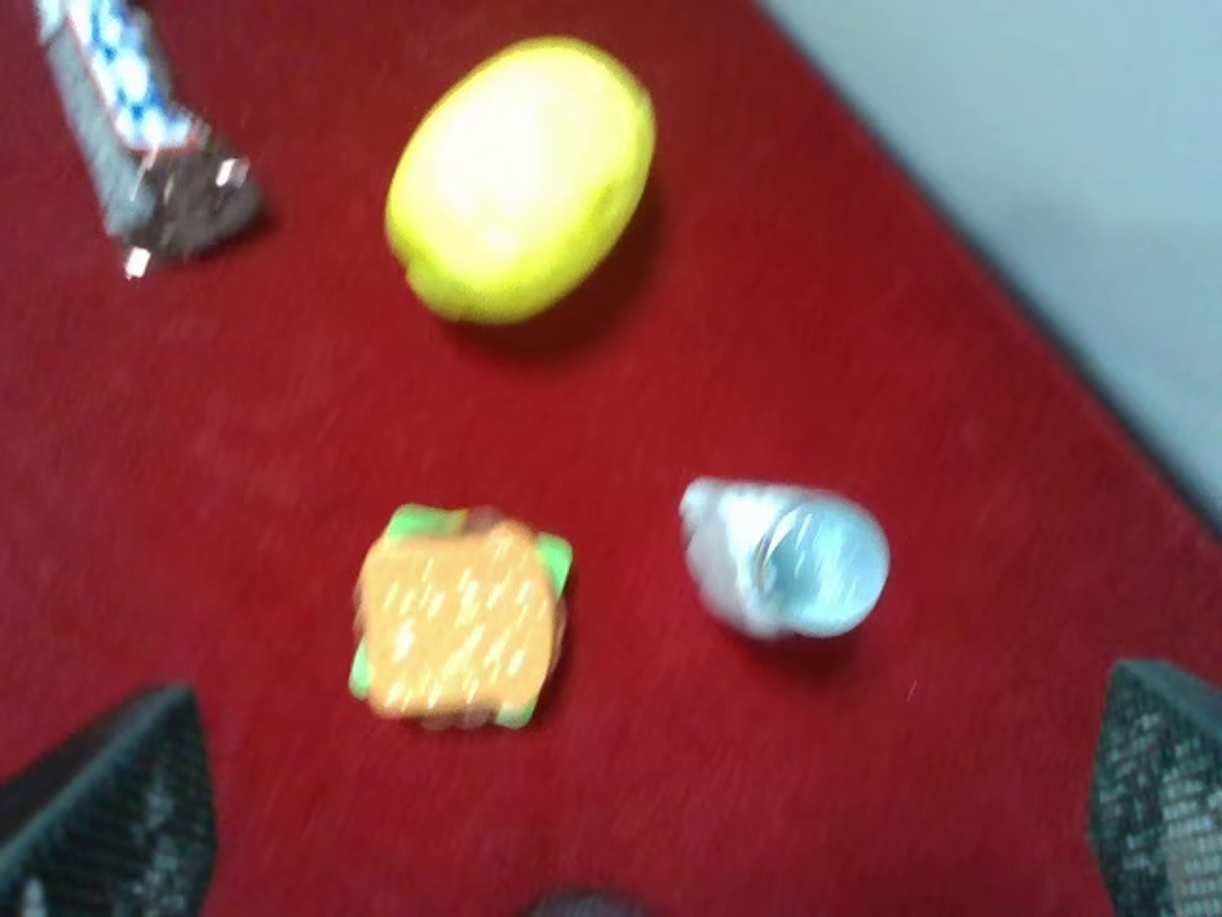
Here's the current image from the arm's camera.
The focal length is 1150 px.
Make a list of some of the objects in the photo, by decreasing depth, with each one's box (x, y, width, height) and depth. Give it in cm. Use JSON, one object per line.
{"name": "toy hamburger", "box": [349, 506, 222, 222], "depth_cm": 31.6}
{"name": "yellow lemon", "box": [386, 36, 269, 287], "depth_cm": 29.3}
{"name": "clear plastic bottle", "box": [680, 478, 210, 160], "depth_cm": 28.8}

